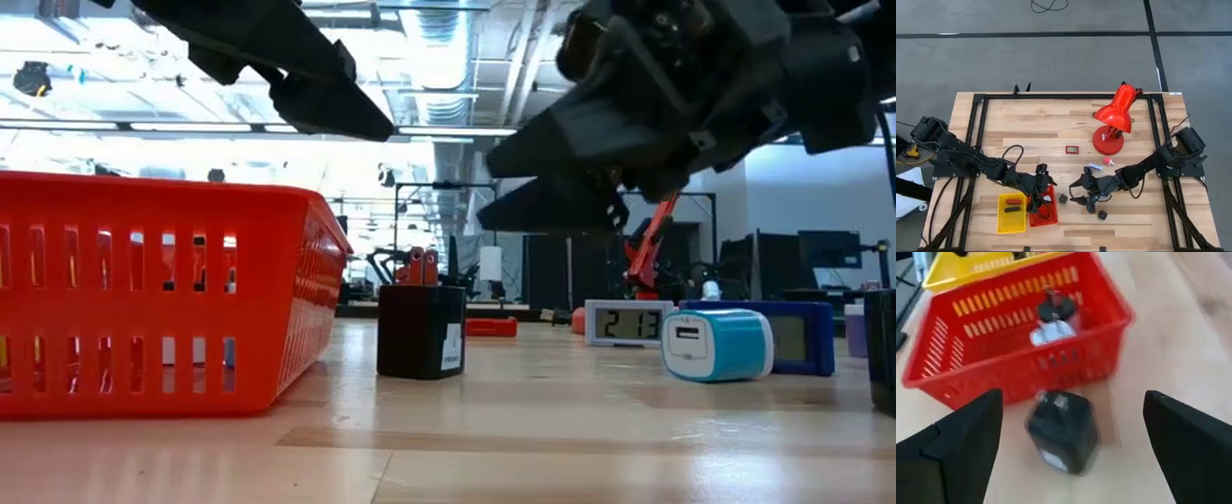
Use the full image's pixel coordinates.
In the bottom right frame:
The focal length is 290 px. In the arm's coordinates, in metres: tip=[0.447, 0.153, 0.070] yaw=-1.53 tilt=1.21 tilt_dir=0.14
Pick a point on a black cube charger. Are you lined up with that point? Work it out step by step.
Black cube charger: at (1063, 427)
Where the gripper would land, going straight down: (1106, 490)
Gap right in the picture: about -0.014 m
Gap up in the picture: about 0.020 m
Picture right, in the arm's axes = (cos(yaw), sin(yaw)) = (cos(-1.53), sin(-1.53)) = (0.041, -0.999)
Picture up, in the arm's axes = (-sin(yaw), cos(yaw)) = (0.999, 0.041)
Move = gap right * picture right + gap up * picture up = -0.014 * (0.041, -0.999) + 0.020 * (0.999, 0.041) = (0.019, 0.015) m
Target = tip + move = (0.447, 0.153) + (0.019, 0.015) = (0.466, 0.168) m
Length of the move = sqrt(0.019^2 + 0.015^2) = 0.024 m
Lined up (within 0.02 m)? 0.024 >= 0.02, so no
